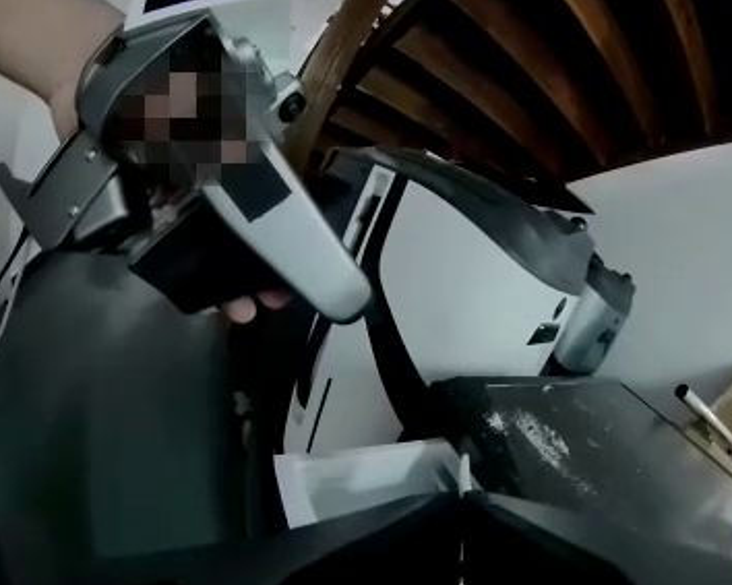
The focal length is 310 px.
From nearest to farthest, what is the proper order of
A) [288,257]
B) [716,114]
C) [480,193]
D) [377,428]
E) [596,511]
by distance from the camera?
[288,257] < [596,511] < [480,193] < [377,428] < [716,114]

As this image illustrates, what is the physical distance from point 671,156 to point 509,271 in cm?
150.7

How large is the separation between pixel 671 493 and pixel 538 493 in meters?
0.21

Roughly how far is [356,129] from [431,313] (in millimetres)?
1400

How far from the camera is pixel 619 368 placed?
1.16 m

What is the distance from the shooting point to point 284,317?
81.9 centimetres

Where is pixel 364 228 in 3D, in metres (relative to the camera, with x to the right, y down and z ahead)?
(-0.004, -0.124, 0.626)

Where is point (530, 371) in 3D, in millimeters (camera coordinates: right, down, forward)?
(358, 171, 610)

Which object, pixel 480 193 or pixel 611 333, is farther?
pixel 611 333

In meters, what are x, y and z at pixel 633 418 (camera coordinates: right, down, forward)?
(0.405, 0.190, 0.340)

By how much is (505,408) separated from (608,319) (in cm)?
100.8

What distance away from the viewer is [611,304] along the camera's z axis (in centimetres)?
89.7

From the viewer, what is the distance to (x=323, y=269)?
0.415 ft

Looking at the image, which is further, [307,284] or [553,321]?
[553,321]

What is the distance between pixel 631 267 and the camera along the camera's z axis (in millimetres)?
1183

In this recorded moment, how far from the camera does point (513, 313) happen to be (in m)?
0.49

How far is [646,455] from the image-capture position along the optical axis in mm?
246

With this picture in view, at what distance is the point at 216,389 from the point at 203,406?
0.363 feet

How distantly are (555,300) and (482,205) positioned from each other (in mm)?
239

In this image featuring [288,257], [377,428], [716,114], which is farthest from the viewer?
[716,114]

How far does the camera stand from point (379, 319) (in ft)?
1.88

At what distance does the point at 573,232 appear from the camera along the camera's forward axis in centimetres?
48.7

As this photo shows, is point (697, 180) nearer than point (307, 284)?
No
